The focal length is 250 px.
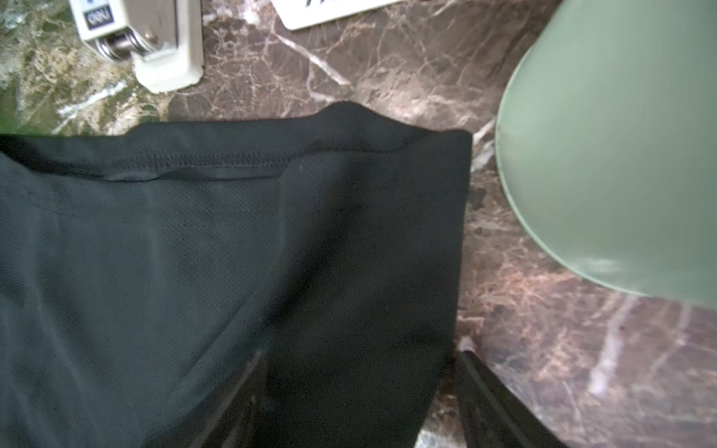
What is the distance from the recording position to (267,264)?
11.4 centimetres

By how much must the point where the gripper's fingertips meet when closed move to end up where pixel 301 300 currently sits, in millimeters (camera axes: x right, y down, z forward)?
(-24, -20, 13)

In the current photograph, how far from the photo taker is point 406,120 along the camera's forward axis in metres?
0.11

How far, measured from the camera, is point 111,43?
103mm

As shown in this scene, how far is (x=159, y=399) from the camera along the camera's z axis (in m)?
0.12

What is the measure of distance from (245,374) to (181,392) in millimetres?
64

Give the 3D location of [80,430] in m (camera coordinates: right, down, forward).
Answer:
(-0.138, 0.097, 0.126)

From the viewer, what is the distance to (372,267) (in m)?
0.10

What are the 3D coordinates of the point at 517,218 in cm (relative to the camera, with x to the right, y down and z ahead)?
(6.3, -0.2, 9.8)

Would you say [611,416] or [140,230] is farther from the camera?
[140,230]

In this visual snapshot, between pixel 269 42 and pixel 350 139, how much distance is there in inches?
2.51

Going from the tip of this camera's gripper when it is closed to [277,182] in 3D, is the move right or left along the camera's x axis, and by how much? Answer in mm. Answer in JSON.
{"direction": "left", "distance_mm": 36}

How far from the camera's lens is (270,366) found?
0.11 meters

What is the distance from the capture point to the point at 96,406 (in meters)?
0.12

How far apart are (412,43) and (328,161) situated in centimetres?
6.2

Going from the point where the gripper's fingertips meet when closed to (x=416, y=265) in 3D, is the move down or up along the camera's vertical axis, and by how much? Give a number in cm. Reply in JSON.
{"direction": "up", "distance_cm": 3.5}

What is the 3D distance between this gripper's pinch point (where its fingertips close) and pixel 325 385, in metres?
0.02

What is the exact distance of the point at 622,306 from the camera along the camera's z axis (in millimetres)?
91

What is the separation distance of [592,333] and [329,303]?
100 millimetres

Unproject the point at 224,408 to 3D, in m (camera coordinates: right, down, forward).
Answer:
(-0.035, 0.046, 0.067)

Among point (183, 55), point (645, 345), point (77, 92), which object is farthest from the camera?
point (77, 92)

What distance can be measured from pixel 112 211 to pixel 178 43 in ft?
0.28

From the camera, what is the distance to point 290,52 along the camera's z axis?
119 mm

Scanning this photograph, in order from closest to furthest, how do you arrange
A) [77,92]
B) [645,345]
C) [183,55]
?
[645,345]
[183,55]
[77,92]

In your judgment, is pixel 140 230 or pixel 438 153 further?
pixel 140 230

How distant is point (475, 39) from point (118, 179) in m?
0.18
